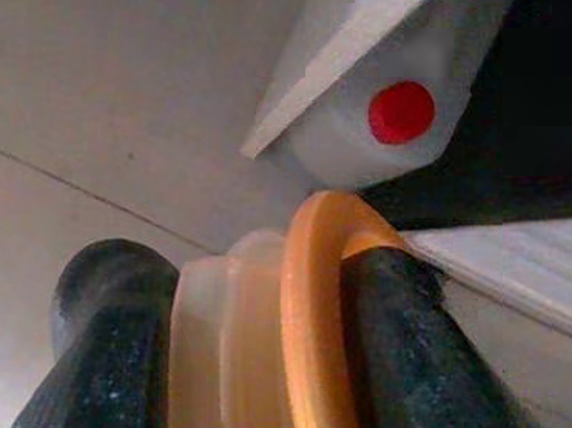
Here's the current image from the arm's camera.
- Compute the depth difference, point (551, 379) minus the red cap at (401, 111). Answer in centimeters.
- Something like 28.9 centimeters.
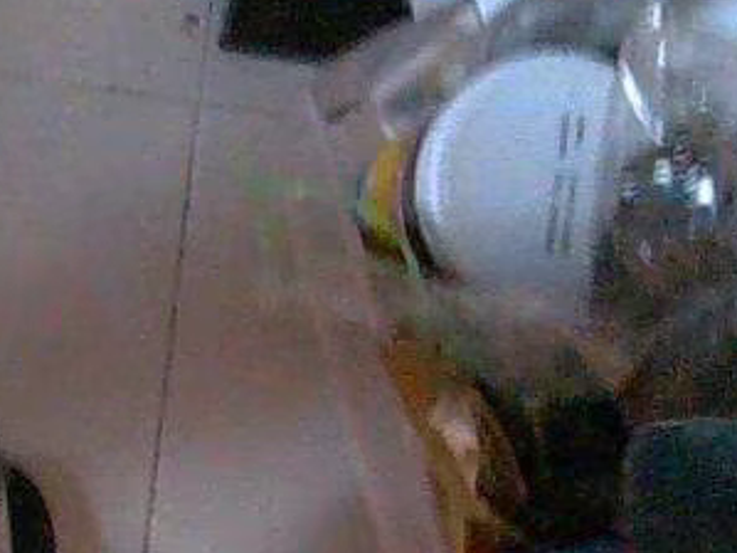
- Compute the depth difference, point (548, 13) minus the white lid at (526, 161). Answer in centimeters.
- Something like 5.5 centimeters.
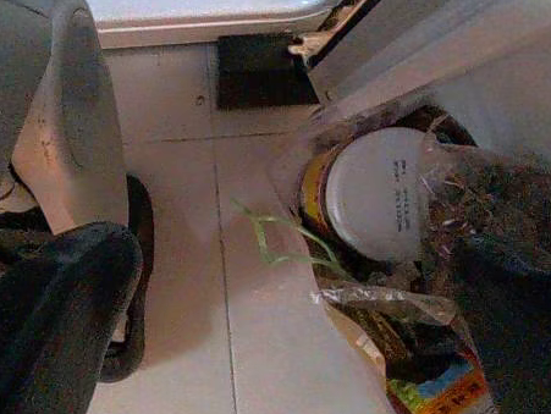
- Compute the depth difference, the tiled floor at (189, 314) minus point (490, 292). Answer in centimeters.
- Something like 43.8 centimeters.
